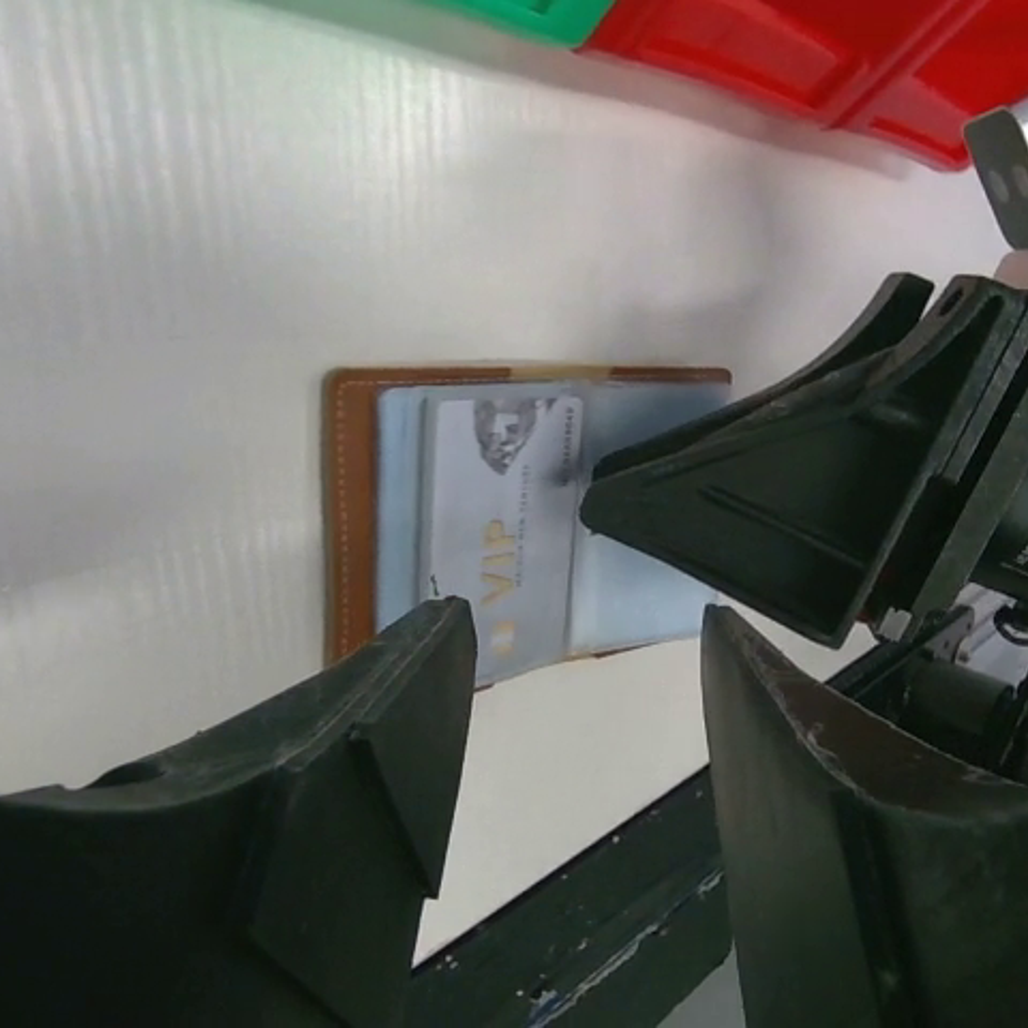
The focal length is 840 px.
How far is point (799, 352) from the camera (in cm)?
36.6
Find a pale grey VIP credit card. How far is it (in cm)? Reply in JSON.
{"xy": [502, 491], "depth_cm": 24.8}
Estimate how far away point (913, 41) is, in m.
0.257
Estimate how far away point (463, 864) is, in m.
0.291
